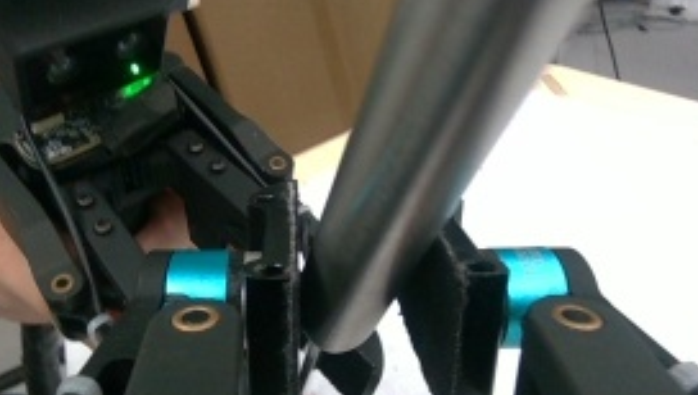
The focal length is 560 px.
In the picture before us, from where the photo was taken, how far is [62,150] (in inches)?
5.96

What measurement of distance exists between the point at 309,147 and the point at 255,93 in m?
0.295

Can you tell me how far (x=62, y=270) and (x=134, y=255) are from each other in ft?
0.057

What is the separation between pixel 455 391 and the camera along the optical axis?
3.15 inches

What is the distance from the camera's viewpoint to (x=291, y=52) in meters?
1.849

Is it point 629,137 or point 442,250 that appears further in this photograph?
point 629,137

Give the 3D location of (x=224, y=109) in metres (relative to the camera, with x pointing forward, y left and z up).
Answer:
(0.177, 0.040, 0.028)

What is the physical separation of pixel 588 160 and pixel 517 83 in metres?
0.446

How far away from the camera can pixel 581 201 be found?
1.417ft

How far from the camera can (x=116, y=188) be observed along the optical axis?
16.4cm

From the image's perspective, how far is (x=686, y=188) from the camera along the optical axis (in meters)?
0.420

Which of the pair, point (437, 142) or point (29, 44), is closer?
point (437, 142)

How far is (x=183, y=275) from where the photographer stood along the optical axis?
0.077 metres

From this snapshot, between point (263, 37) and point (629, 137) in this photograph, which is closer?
point (629, 137)

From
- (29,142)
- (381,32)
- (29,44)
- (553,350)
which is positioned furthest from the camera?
(381,32)

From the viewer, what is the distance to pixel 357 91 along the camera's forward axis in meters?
2.032

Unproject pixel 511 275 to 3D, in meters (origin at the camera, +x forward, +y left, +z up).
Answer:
(0.079, -0.022, -0.011)

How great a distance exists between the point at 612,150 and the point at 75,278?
17.85 inches

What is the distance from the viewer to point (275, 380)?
0.078 metres

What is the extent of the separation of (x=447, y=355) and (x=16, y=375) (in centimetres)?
156.6

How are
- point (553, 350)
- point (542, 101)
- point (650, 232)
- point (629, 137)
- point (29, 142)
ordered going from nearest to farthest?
1. point (553, 350)
2. point (29, 142)
3. point (650, 232)
4. point (629, 137)
5. point (542, 101)

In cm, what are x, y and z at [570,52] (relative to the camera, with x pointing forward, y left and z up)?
(231.2, -87.1, 57.4)

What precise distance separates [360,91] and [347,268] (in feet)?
6.535
